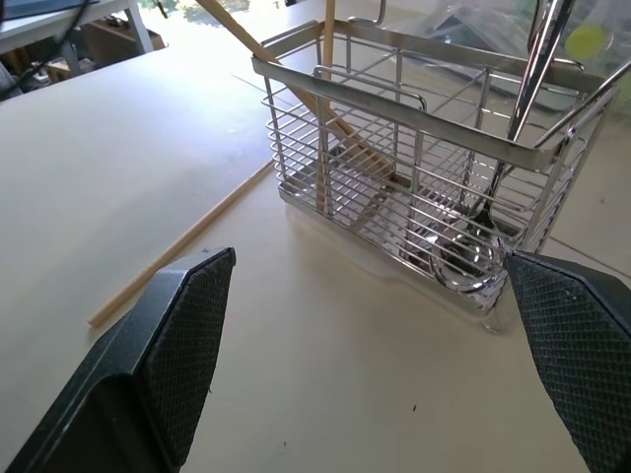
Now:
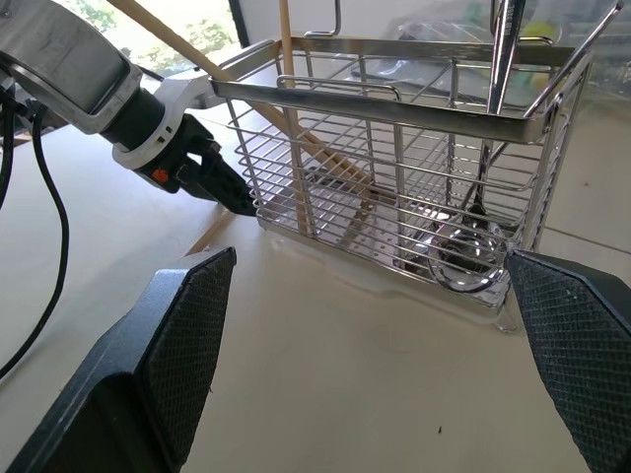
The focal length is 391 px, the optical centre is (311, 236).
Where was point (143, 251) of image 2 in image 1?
[168, 206]
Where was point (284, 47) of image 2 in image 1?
[326, 30]
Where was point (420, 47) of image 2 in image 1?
[457, 51]
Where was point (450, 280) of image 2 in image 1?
[446, 279]
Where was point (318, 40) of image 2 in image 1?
[361, 27]
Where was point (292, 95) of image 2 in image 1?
[326, 85]
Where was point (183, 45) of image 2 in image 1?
[230, 23]
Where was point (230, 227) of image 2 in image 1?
[255, 190]
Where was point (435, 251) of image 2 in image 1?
[437, 250]
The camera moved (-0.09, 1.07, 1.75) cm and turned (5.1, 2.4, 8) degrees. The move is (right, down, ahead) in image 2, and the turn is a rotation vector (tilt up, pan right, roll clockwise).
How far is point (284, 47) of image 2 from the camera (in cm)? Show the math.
Same point in image 1: (326, 30)
Lens distortion: small
Without the rotation = (326, 30) rotated by (-5.1, -2.4, -8) degrees = (284, 73)
Disparity in y = 73 - 47 = 26 px
Pixels from centre = 73 - 236 = -163 px
Depth = (focal length * move down - pixels from centre * move ahead) / disparity = (391 * 1.07 - (-163) * 1.75) / 26 = (418.37 - (-285.25)) / 26 = 703.62 / 26 = 27.1 cm
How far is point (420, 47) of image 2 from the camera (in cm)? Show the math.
Same point in image 1: (457, 51)
Lens distortion: small
Without the rotation = (457, 51) rotated by (-5.1, -2.4, -8) degrees = (410, 78)
Disparity in y = 78 - 47 = 31 px
Pixels from centre = 78 - 236 = -158 px
Depth = (focal length * move down - pixels from centre * move ahead) / disparity = (391 * 1.07 - (-158) * 1.75) / 31 = (418.37 - (-276.5)) / 31 = 694.87 / 31 = 22.4 cm
